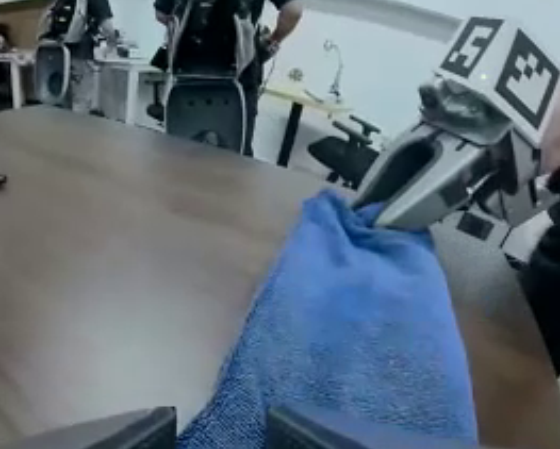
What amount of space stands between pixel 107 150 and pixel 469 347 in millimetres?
401

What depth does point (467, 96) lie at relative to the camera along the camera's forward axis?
23.5 cm

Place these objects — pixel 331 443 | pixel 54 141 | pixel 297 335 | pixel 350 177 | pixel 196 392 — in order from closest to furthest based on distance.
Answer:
1. pixel 331 443
2. pixel 196 392
3. pixel 297 335
4. pixel 54 141
5. pixel 350 177

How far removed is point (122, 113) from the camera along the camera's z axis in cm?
273.5

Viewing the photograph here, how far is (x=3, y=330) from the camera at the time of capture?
110mm

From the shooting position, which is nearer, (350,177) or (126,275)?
(126,275)

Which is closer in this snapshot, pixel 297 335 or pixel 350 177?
pixel 297 335

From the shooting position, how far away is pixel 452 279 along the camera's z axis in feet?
0.869

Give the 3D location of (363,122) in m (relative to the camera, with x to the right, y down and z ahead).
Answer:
(0.572, -0.693, 2.185)

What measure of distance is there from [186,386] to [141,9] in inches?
127.80

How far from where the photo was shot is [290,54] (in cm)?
223.9

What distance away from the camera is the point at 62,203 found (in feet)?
0.725

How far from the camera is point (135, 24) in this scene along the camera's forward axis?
2491 mm

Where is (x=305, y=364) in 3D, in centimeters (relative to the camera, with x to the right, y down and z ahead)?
(1.3, 6.1, 13.5)

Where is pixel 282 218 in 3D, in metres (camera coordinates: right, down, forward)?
(0.002, -0.006, 0.285)

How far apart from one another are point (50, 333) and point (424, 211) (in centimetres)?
25.6

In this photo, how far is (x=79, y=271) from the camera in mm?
161

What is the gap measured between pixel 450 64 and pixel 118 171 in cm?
31.4

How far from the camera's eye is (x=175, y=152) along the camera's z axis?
385mm

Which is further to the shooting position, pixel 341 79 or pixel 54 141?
pixel 341 79

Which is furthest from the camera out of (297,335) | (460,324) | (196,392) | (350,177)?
(350,177)

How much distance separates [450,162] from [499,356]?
0.454 feet

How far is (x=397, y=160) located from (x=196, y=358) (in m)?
0.243
